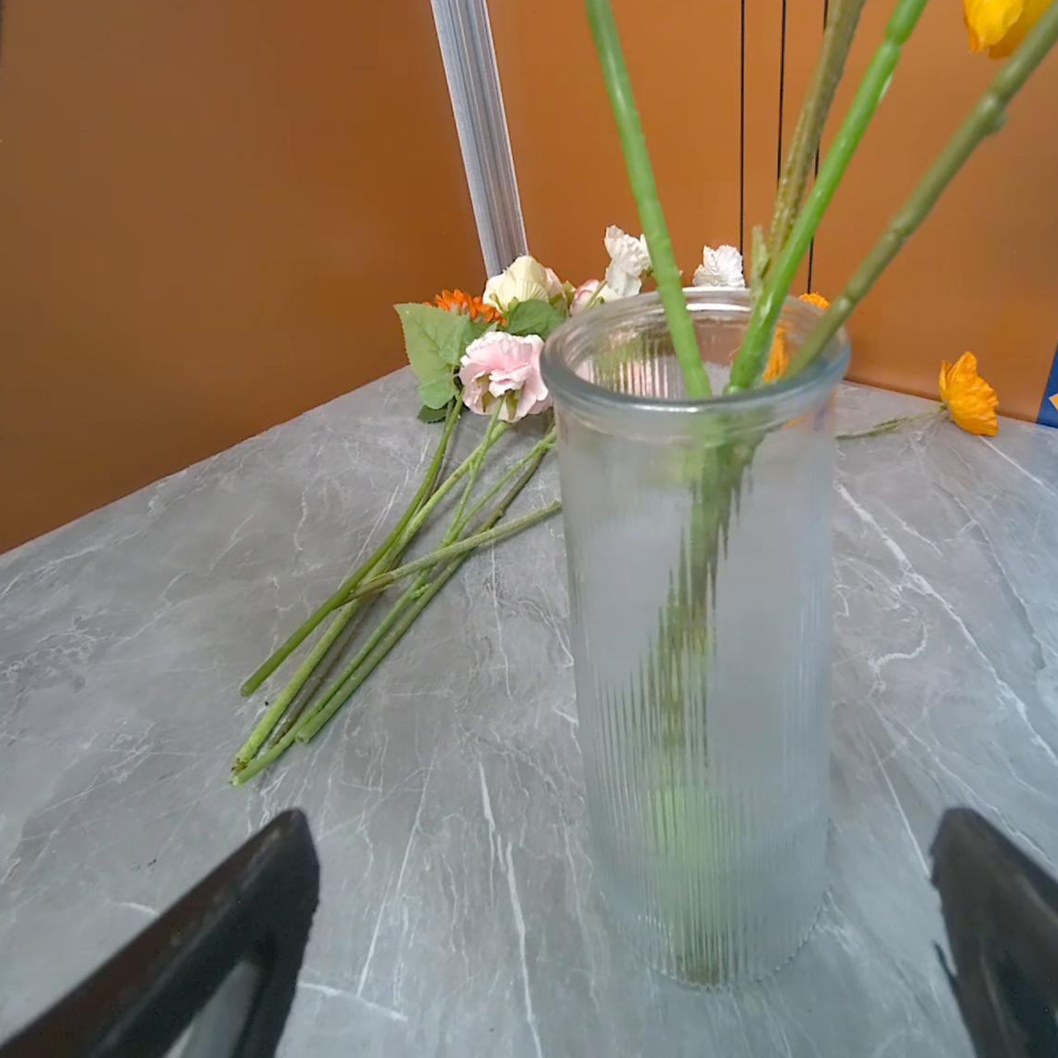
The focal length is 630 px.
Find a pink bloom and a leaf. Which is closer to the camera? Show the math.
Pink bloom: pixel (499, 367), depth ~ 48.7 cm
Leaf: pixel (437, 332), depth ~ 60.4 cm
Compare the depths: 48.7 < 60.4
Closer to the camera: pink bloom
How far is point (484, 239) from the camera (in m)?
0.80
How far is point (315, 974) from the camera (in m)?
0.23
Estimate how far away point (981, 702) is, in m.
0.29
